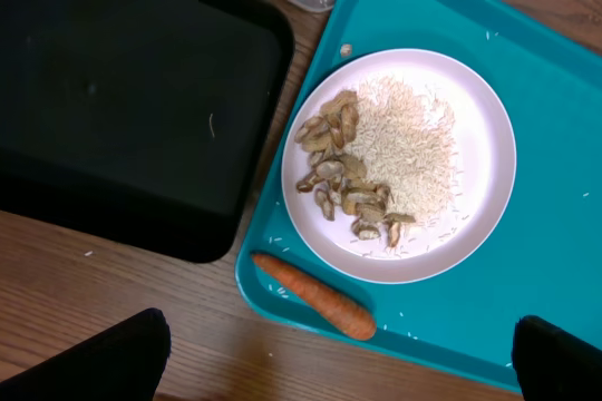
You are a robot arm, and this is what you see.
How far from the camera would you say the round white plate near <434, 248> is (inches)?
~12.7 in.

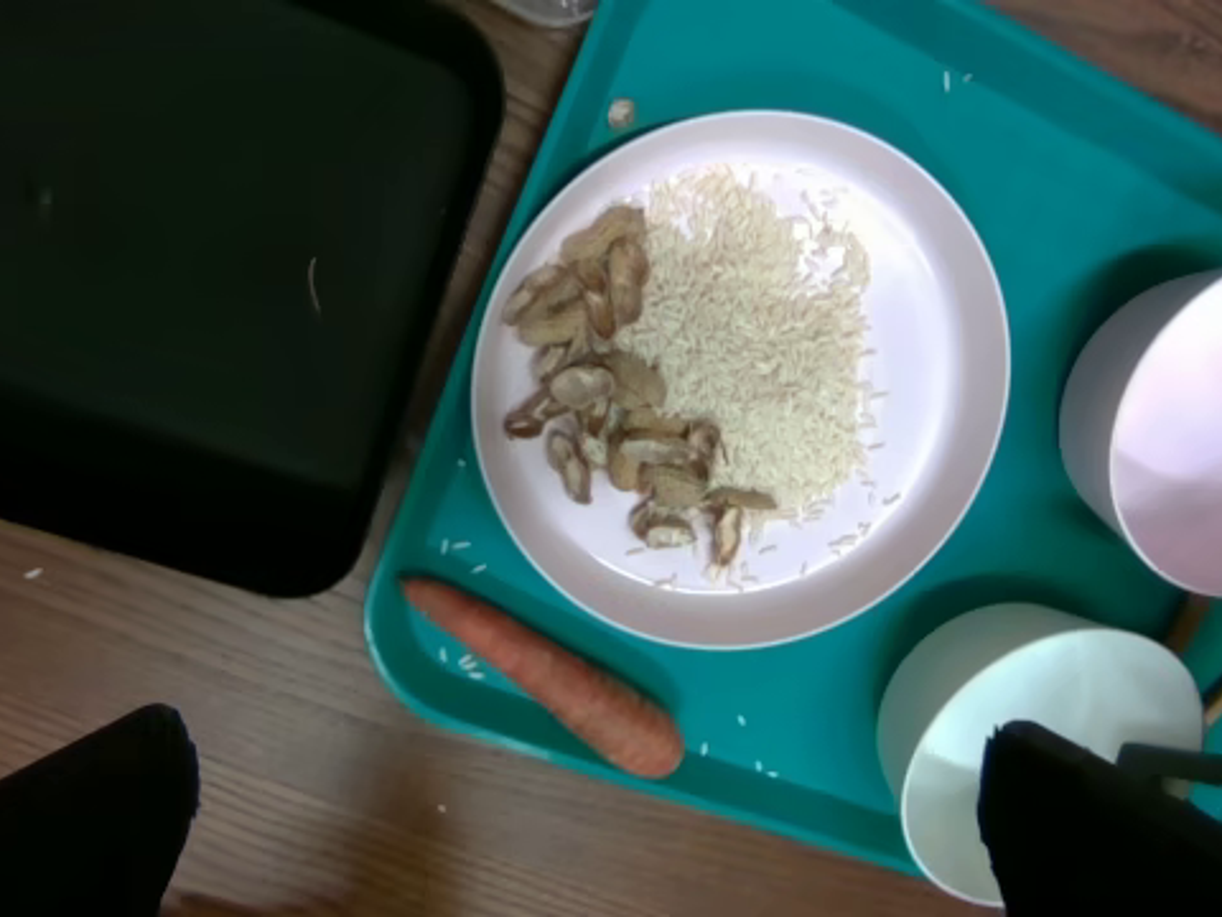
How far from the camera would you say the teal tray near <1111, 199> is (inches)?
~11.6 in.

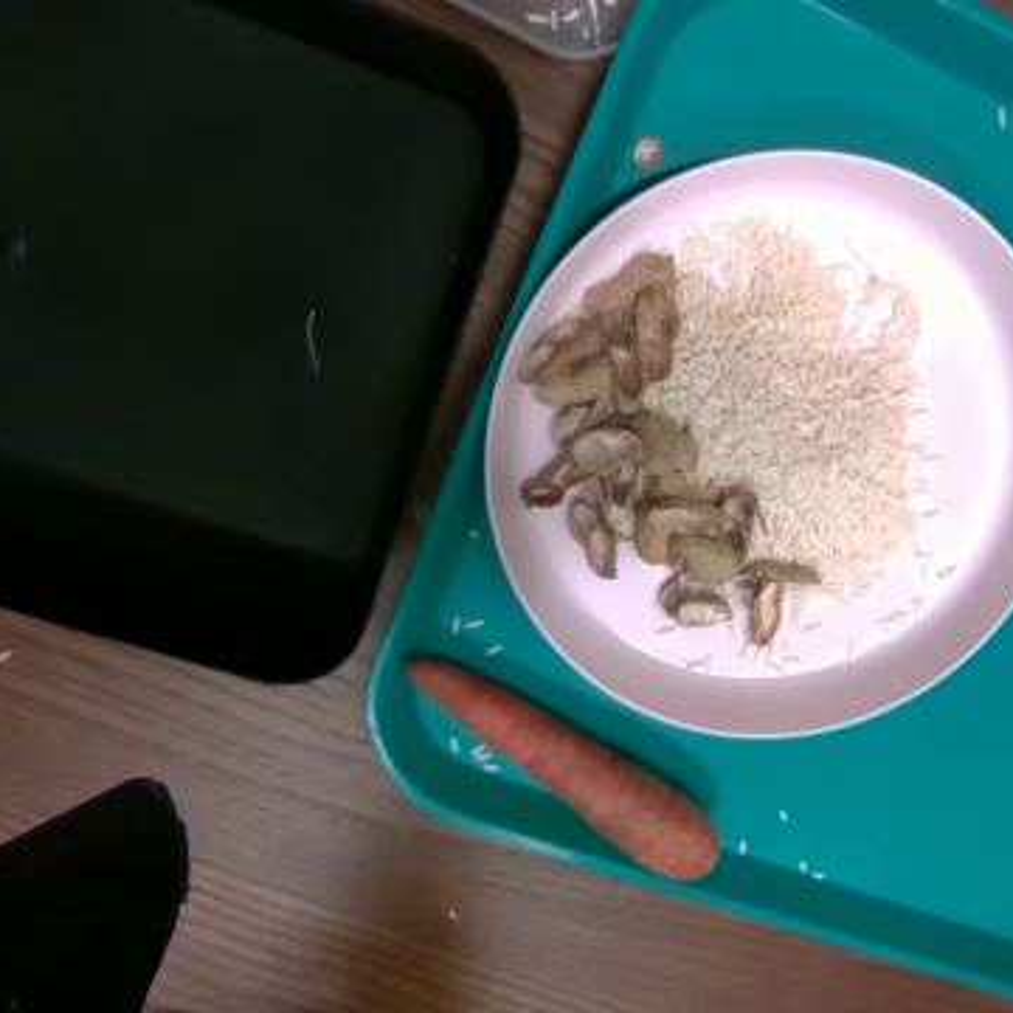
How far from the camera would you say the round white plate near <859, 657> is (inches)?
~12.7 in.

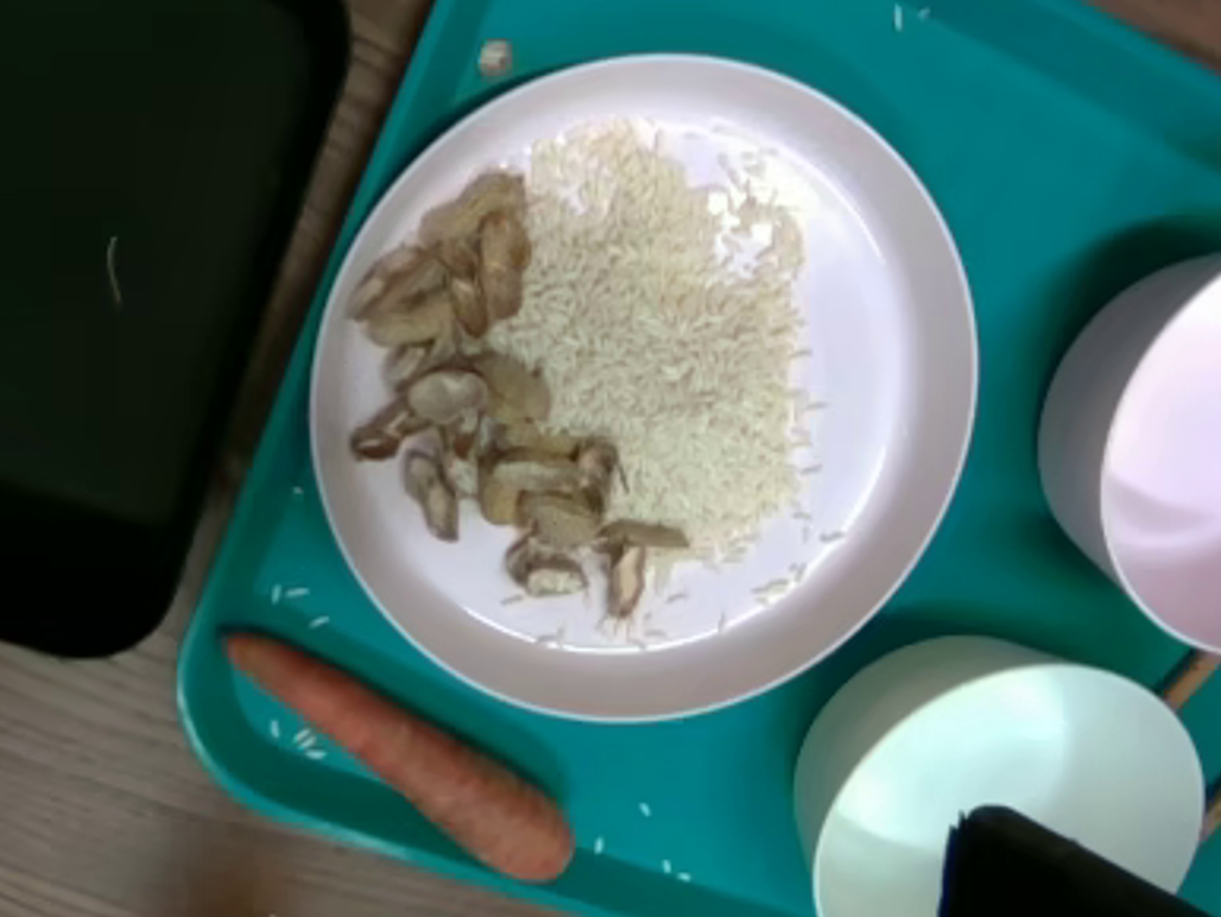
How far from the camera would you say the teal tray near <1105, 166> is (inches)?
~11.7 in.

